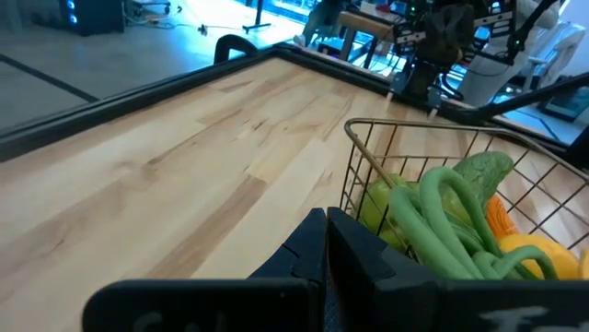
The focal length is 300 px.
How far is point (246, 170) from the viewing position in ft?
1.20

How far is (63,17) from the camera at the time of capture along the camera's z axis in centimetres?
270.4

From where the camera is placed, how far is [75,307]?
20.2 cm

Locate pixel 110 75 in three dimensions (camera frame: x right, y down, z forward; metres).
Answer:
(-1.463, -0.734, 2.314)

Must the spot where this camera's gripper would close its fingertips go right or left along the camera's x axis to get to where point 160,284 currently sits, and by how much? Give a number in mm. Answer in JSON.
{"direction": "left", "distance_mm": 27}

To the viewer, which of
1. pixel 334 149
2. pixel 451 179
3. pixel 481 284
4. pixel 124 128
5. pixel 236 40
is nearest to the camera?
pixel 481 284

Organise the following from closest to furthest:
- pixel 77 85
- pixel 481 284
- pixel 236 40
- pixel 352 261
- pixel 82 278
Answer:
pixel 481 284 → pixel 352 261 → pixel 82 278 → pixel 236 40 → pixel 77 85

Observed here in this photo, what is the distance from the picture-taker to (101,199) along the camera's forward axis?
0.921 feet

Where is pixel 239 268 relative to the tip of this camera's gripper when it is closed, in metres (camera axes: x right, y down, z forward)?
(-0.060, 0.066, 0.145)

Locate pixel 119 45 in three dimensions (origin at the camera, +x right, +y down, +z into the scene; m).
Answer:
(-1.702, -1.175, 2.817)

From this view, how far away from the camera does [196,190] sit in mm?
320

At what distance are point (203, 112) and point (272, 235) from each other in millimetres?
253

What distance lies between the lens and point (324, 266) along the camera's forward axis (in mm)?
71

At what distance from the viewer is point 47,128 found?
320 mm

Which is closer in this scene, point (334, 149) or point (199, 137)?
point (199, 137)

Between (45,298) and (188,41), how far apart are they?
142.79 inches

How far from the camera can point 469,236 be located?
0.591ft

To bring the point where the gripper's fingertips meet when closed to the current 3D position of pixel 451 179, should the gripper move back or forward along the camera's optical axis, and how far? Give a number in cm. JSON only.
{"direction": "forward", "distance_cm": 5.3}

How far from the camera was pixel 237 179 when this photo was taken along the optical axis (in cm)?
34.9

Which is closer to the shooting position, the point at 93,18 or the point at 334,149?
the point at 334,149

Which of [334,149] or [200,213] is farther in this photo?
[334,149]

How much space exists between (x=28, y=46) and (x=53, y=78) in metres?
0.64

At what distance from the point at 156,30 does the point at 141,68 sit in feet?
3.73

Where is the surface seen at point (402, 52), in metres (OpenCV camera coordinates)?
(0.196, -0.218, 0.555)

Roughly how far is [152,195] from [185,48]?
3.31 m

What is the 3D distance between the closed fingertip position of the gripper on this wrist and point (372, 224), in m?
0.15

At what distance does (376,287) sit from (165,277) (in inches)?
8.78
